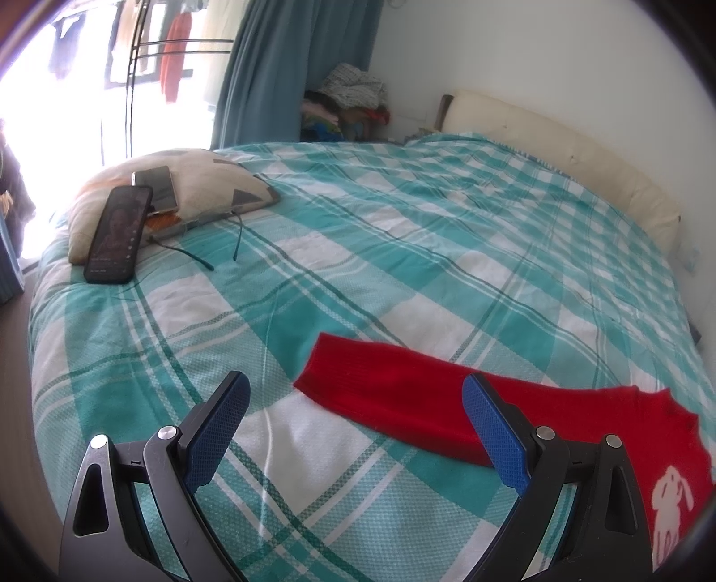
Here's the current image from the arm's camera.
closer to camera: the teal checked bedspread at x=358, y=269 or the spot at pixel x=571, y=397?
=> the spot at pixel x=571, y=397
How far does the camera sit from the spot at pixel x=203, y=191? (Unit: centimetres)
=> approximately 37.9 cm
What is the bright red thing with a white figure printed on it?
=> It is a red long-sleeved garment.
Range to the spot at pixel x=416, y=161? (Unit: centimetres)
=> approximately 106.3 cm
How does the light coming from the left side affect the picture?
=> It is so bright that the area there looks washed out and overexposed.
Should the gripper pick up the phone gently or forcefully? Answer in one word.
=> Gently
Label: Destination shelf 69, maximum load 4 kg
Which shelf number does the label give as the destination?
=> The label gives shelf 69 as the destination.
